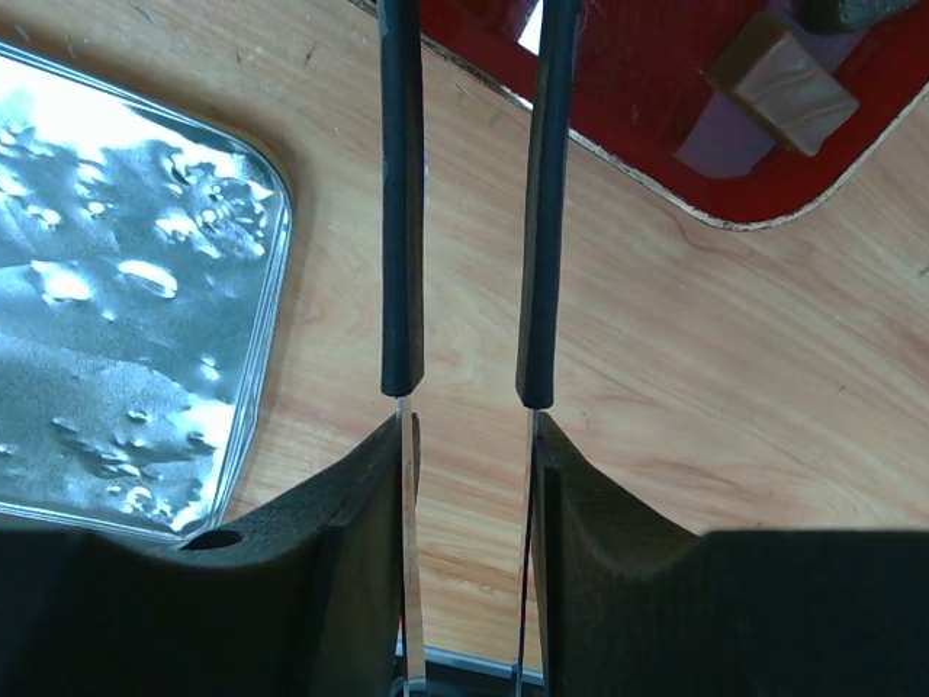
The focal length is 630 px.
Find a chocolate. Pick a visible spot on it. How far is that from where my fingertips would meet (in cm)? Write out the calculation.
Where the fingertips would meet: pixel (471, 427), depth ≈ 14.9 cm
Chocolate: pixel (765, 71), depth ≈ 15.8 cm
Forward = object depth − fingertip depth = 15.8 − 14.9 = 0.9 cm
Right of the fingertips ≈ 7.4 cm
Down from the fingertips ≈ -8.9 cm
Straight-line distance = √(forward² + right² + down²) = √(0.9² + 7.4² + (-8.9)²) = 11.6 cm
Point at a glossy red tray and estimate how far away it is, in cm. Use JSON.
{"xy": [671, 131], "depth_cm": 18.0}
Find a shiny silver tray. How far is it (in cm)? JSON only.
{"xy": [89, 217], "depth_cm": 18.1}
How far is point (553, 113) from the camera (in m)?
0.12
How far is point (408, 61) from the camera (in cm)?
11.4
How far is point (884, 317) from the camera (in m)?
0.23
